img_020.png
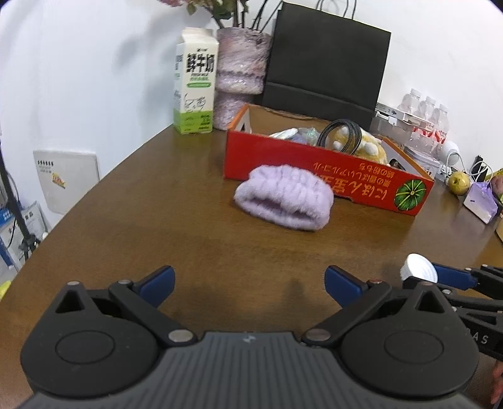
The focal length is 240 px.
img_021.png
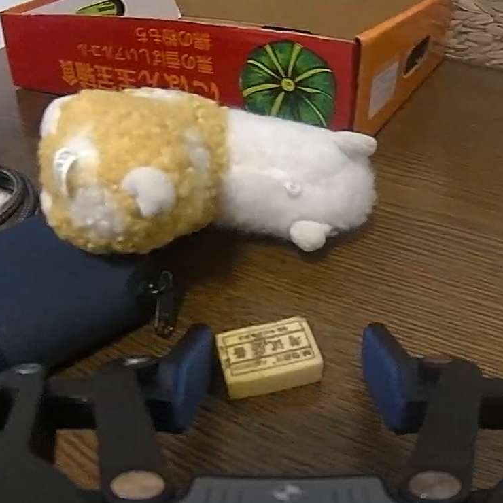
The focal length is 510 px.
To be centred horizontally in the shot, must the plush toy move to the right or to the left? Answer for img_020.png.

Left

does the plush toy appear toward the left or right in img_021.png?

Left

